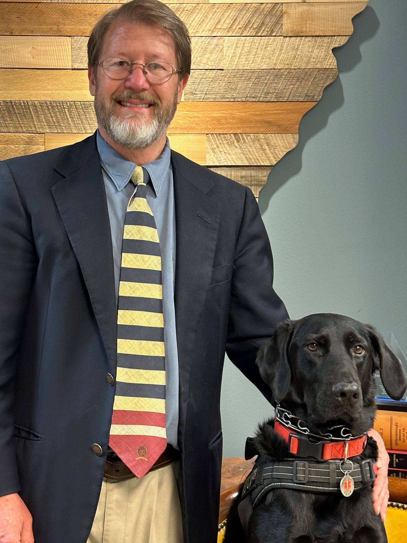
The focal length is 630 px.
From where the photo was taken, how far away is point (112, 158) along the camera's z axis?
1260 millimetres

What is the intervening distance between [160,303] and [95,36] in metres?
0.60

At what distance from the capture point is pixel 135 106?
1.27 meters

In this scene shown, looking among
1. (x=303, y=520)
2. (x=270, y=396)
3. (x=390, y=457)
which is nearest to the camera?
(x=303, y=520)

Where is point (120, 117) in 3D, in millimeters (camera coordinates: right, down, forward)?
(-167, -308, 1254)

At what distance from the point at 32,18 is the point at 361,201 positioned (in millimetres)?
1195

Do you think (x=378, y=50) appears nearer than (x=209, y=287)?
No

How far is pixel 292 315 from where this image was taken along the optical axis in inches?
82.1

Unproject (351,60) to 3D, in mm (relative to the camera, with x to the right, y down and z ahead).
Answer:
(476, -678, 2005)

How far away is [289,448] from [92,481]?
357 mm

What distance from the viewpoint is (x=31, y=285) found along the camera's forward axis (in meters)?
1.16

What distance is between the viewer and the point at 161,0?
1932 mm

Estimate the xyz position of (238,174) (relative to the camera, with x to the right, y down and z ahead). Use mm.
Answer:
(112, -308, 1985)

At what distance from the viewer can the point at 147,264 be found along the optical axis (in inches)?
46.1

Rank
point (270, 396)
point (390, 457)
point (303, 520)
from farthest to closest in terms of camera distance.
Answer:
point (390, 457), point (270, 396), point (303, 520)

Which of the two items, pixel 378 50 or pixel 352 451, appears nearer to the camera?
pixel 352 451

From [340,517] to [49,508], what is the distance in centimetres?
50

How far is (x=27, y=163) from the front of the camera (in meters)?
1.19

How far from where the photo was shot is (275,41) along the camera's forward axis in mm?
1953

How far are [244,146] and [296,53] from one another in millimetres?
331

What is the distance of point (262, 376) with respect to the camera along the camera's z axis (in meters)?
1.24

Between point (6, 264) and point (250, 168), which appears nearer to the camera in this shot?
point (6, 264)

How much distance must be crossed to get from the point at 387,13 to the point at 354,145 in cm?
42
